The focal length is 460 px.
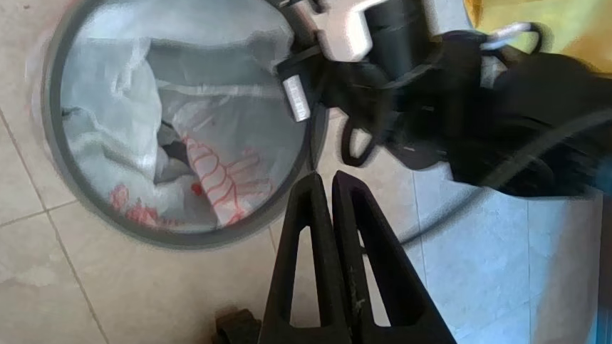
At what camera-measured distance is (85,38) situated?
0.37 m

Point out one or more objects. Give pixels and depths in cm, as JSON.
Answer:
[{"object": "big yellow bag", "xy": [582, 2], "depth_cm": 69.8}, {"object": "new bag", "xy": [120, 109], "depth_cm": 40.7}]

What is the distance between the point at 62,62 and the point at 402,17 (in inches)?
10.36

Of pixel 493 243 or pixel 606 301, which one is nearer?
pixel 493 243

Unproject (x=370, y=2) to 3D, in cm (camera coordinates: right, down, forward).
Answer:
(2.9, -7.7, 21.8)

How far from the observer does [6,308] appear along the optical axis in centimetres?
62.5

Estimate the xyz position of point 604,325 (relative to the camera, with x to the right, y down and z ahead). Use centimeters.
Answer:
(82.3, 42.6, 126.6)

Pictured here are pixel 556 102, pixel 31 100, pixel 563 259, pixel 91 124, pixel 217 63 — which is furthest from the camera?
pixel 563 259

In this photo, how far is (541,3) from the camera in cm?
72.2

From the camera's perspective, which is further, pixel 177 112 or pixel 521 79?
pixel 177 112

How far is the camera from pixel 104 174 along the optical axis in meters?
0.41

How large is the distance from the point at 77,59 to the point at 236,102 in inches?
6.38

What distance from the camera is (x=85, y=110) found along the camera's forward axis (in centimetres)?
38.8

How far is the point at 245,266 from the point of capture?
0.78 meters

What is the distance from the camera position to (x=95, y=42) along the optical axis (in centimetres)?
37.4

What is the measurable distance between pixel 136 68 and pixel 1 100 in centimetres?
29.8

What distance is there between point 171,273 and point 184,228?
316 millimetres

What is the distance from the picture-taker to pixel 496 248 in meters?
1.04
